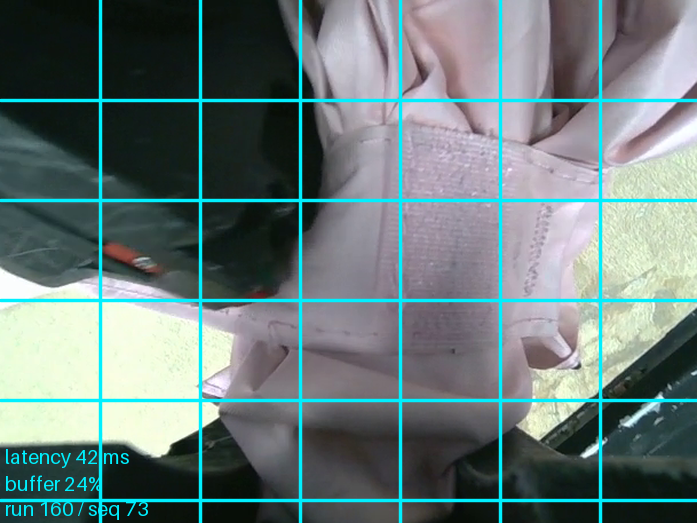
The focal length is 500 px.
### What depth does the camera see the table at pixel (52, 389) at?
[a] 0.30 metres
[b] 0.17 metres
b

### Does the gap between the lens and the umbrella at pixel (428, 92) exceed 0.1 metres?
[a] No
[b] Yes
a

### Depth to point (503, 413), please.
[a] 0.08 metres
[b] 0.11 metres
a

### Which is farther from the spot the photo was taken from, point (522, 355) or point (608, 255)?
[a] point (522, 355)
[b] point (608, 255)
b

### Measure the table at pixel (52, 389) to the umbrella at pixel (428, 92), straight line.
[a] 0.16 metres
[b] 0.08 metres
a

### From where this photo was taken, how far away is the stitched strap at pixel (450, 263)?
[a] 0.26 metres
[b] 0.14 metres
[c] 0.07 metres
c

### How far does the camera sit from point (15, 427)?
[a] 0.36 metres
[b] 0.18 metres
b

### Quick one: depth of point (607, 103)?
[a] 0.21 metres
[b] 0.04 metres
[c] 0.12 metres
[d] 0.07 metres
d

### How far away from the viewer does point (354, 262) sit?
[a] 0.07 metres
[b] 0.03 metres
a

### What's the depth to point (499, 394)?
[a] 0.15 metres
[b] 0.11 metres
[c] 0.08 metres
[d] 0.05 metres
c

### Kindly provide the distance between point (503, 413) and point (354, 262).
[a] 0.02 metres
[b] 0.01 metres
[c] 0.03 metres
c

